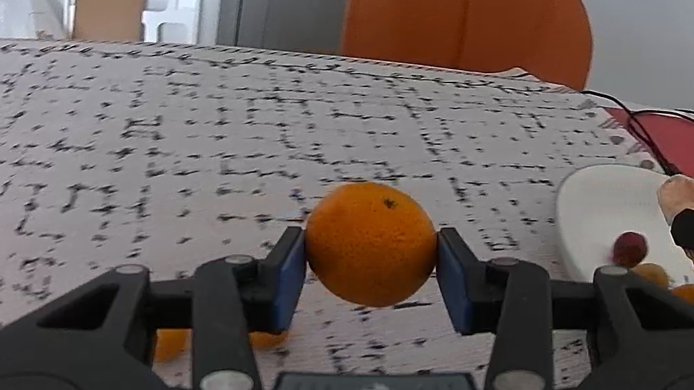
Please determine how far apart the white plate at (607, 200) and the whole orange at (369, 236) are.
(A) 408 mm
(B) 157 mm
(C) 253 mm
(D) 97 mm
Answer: (C) 253 mm
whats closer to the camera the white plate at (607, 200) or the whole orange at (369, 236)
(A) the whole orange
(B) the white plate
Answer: (A) the whole orange
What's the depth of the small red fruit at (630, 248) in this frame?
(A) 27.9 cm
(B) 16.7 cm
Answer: (A) 27.9 cm
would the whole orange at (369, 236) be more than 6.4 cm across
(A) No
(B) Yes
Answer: (A) No
